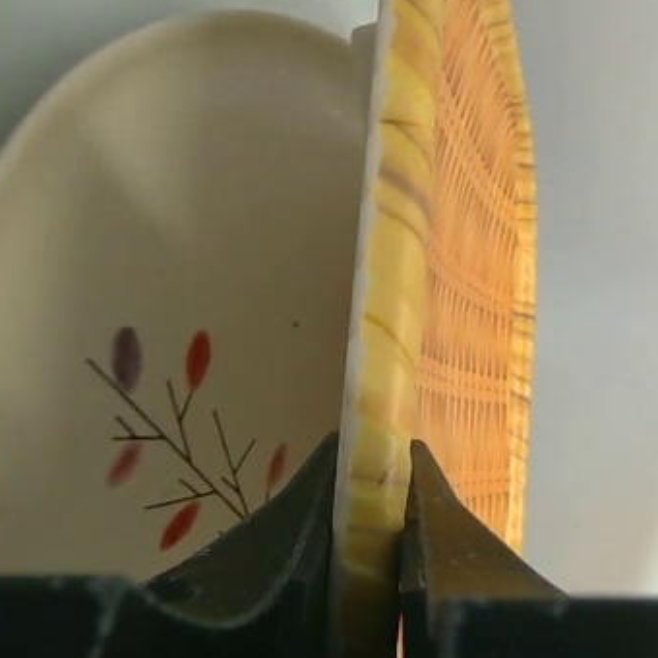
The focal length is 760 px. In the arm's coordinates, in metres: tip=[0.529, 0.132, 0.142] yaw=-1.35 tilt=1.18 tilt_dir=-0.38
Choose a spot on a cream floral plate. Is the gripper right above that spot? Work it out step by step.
Cream floral plate: pixel (146, 339)
Where the gripper would land: (164, 428)
Offset right in the picture ≈ -0.005 m
Offset up in the picture ≈ 0.023 m
Picture right, in the arm's axes = (cos(yaw), sin(yaw)) = (cos(-1.35), sin(-1.35)) = (0.219, -0.976)
Picture up, in the arm's axes = (-sin(yaw), cos(yaw)) = (0.976, 0.219)
Move = offset right × picture right + offset up × picture up = -0.005 × (0.219, -0.976) + 0.023 × (0.976, 0.219) = (0.021, 0.010) m
Target = tip + move = (0.529, 0.132) + (0.021, 0.010) = (0.550, 0.142) m
Length of the move = √(0.021² + 0.010²) = 0.023 m
Lined up (within 0.02 m)? 0.023 ≥ 0.02, so no
